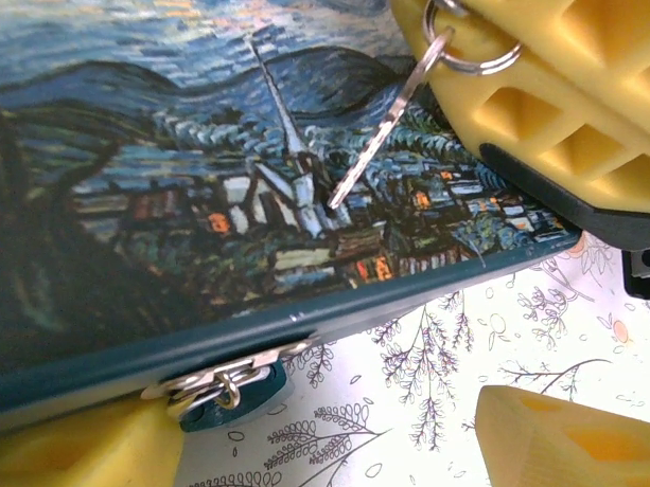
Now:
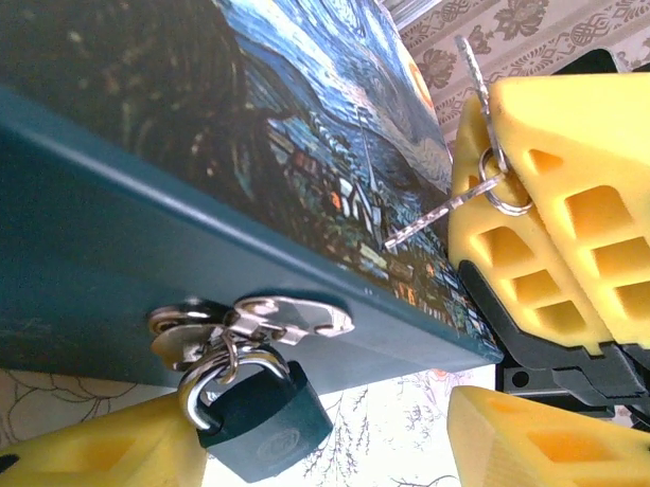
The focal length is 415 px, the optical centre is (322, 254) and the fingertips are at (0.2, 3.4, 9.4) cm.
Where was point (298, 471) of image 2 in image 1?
[379, 376]
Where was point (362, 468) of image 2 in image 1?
[463, 364]
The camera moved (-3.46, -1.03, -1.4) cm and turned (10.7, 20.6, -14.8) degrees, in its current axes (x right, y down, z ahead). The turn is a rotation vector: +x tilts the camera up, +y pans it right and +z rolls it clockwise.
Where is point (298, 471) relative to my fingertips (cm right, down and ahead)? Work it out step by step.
Match in image 1: (379, 376)
Lens distortion: small
Without the rotation = (379, 376) rotated by (-10.7, -20.6, 14.8) degrees = (179, 463)
Shift in x = 179 − 298 = -119 px
Pixels from centre = 179 − 322 = -143 px
Depth = (focal length × move right − pixels from centre × move ahead) / shift = (415 × (-3.46) − (-143) × (-1.4)) / (-119) = (-1435.9 − 200.2) / (-119) = -1636.1 / (-119) = 13.7 cm
Right of the camera = (x − centre x) × depth / focal length = (298 − 322) × 13.7 / 415 = -0.8 cm
Down from the camera = (y − centre y) × depth / focal length = (471 − 254) × 13.7 / 415 = 7.2 cm
From the fingertips = (right, down, depth) − fingertips = (-0.8, 7.2, 13.7) − (0.2, 3.4, 9.4) = (-1.0, 3.8, 4.3) cm
Between the fingers? no
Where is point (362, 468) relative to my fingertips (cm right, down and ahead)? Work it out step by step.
Match in image 1: (463, 364)
Lens distortion: small
Without the rotation = (463, 364) rotated by (-10.7, -20.6, 14.8) degrees = (271, 460)
Shift in x = 271 − 362 = -91 px
Pixels from centre = 271 − 322 = -51 px
Depth = (focal length × move right − pixels from centre × move ahead) / shift = (415 × (-3.46) − (-51) × (-1.4)) / (-91) = (-1435.9 − 71.4) / (-91) = -1507.3 / (-91) = 16.6 cm
Right of the camera = (x − centre x) × depth / focal length = (362 − 322) × 16.6 / 415 = 1.6 cm
Down from the camera = (y − centre y) × depth / focal length = (468 − 254) × 16.6 / 415 = 8.6 cm
From the fingertips = (right, down, depth) − fingertips = (1.6, 8.6, 16.6) − (0.2, 3.4, 9.4) = (1.4, 5.2, 7.2) cm
Between the fingers? no
